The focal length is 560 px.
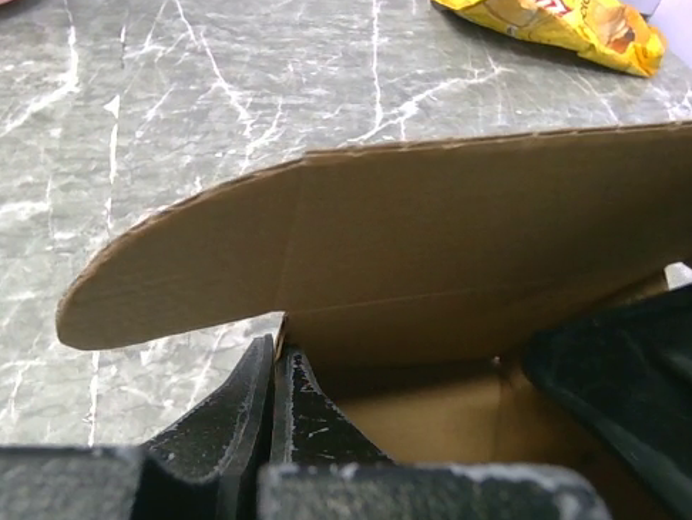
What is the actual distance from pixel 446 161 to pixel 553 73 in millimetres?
521

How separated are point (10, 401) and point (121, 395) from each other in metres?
0.047

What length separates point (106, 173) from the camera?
13.50 inches

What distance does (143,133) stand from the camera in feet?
1.240

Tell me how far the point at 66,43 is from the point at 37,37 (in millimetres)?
24

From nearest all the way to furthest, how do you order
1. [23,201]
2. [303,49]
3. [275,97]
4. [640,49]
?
[23,201]
[275,97]
[303,49]
[640,49]

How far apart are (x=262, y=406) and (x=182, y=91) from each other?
377mm

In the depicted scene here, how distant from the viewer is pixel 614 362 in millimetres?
140

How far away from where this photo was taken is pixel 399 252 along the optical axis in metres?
0.131

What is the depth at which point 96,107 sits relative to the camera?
38.8 cm

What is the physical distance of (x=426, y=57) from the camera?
0.541m

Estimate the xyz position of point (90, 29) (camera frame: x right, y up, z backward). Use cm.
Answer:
(-21.5, 19.4, -46.1)

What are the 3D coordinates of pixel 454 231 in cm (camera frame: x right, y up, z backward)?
(2.5, 0.6, -13.1)

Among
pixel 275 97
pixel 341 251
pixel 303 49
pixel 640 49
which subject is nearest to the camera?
pixel 341 251

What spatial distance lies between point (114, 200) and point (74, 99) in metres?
0.115

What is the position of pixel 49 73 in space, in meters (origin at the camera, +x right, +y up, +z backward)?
(-0.222, 0.140, -0.405)

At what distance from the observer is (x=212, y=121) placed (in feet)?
1.322

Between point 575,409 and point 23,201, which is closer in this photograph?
point 575,409

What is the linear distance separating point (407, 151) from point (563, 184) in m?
0.044

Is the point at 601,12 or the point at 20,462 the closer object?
the point at 20,462

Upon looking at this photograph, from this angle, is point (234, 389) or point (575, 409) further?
point (575, 409)

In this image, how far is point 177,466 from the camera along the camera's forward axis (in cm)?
6.7

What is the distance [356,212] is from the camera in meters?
0.114
